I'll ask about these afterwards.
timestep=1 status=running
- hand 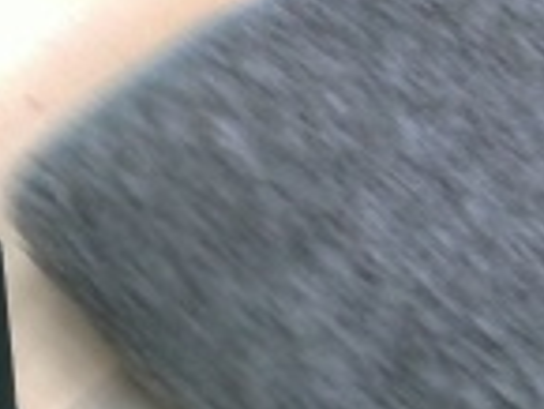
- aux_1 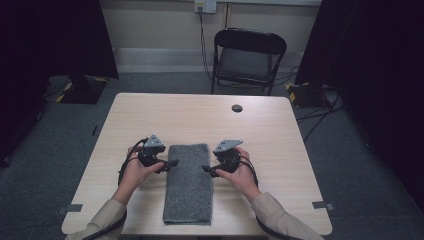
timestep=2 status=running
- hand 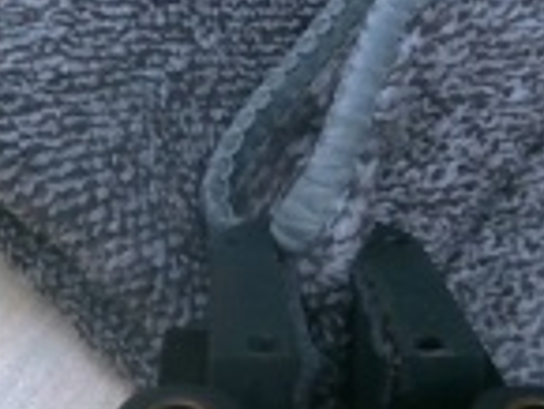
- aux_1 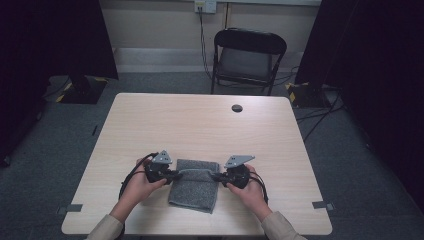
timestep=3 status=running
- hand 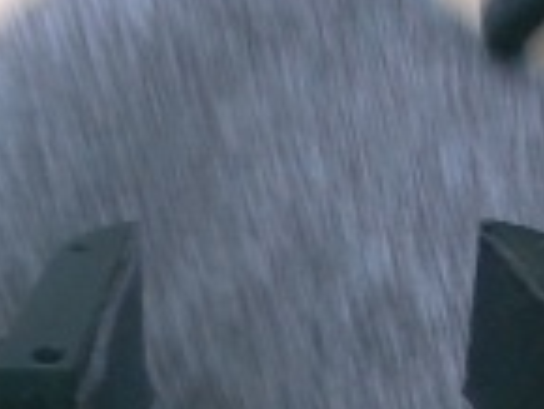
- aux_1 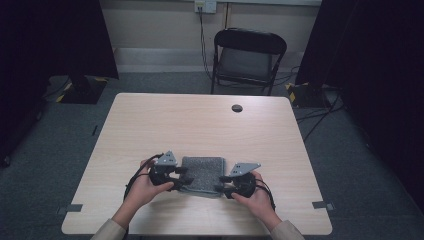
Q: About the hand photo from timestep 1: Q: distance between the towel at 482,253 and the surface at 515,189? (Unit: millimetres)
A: Around 17 mm.
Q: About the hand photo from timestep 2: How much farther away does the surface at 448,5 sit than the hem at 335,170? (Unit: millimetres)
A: The surface at 448,5 is 25 mm farther back.
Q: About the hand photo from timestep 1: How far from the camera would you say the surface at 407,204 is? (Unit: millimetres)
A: Depth: 151 mm.
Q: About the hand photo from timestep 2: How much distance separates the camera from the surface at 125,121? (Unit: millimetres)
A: 97 mm.
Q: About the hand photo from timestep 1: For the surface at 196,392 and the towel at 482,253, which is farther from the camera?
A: The towel at 482,253 is farther.
